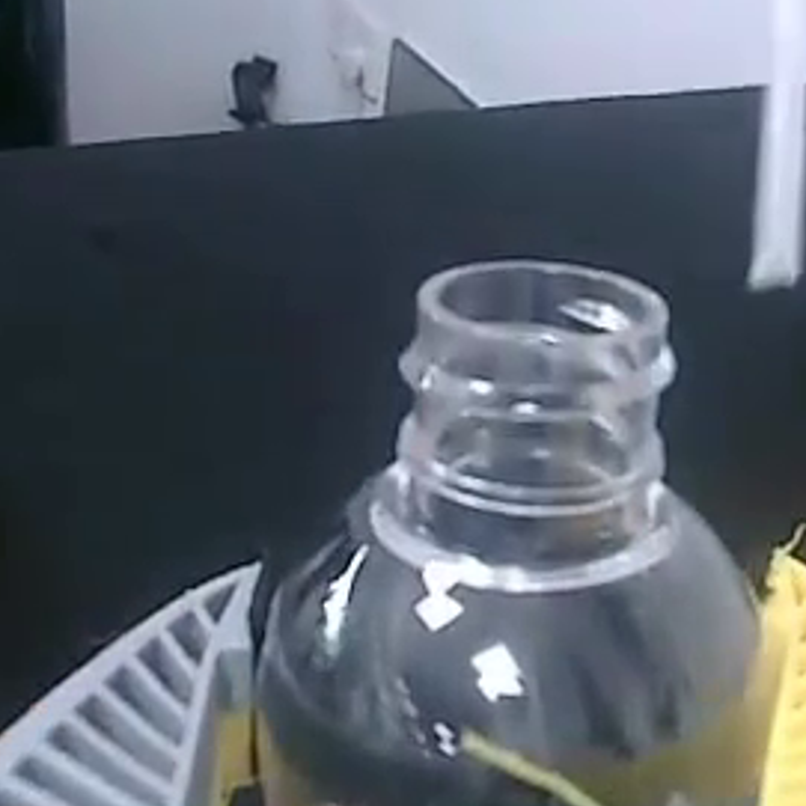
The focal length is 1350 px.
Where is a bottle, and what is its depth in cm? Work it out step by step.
Location: (516, 587)
Opposite edges: (260, 695), (768, 695)
Size in pixels = 768 − 260 = 508 px
Actual size ≈ 4.2 cm
Distance from the camera = focal length × actual size / size in pixels = 1350 × 4.2 / 508 = 11.2 cm
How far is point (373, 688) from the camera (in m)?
0.108
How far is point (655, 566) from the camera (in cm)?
11.0
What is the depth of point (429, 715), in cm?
10.5
